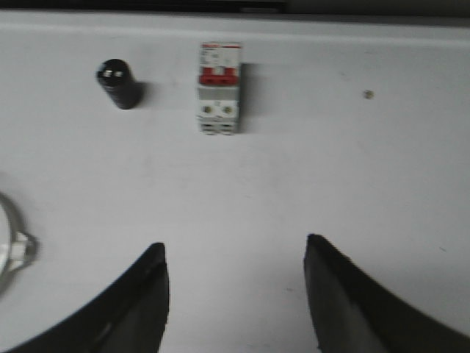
How much approach distance remains between the fingertips and the black cylinder near x=114, y=77 (cm)?
Approx. 23.1 cm
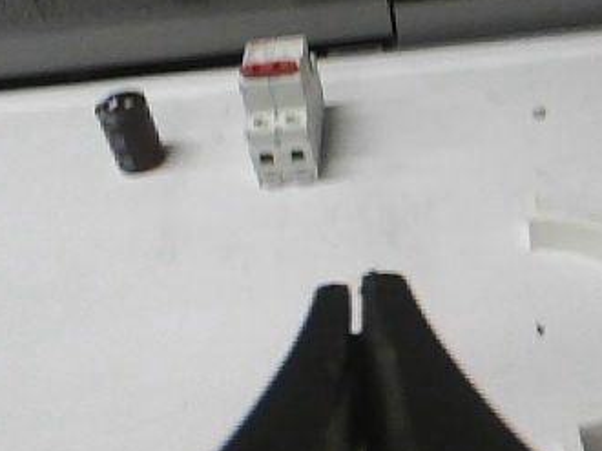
How much approach distance remains between the fingertips and the black cylinder near x=124, y=114 (cm)?
Approx. 38.5 cm
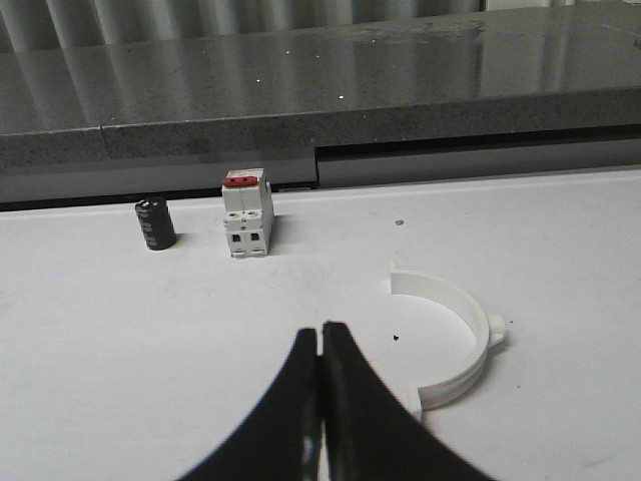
How much approach distance remains between the fingertips and the white breaker near x=245, y=187 (cm)?
Approx. 33.7 cm
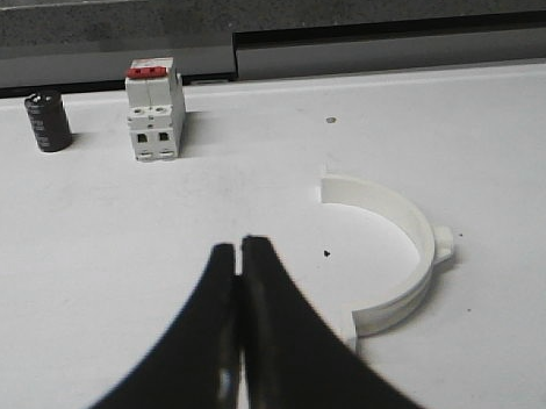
How much approach distance remains between the fingertips and the black cylinder near x=44, y=106 (cm)?
Approx. 35.3 cm
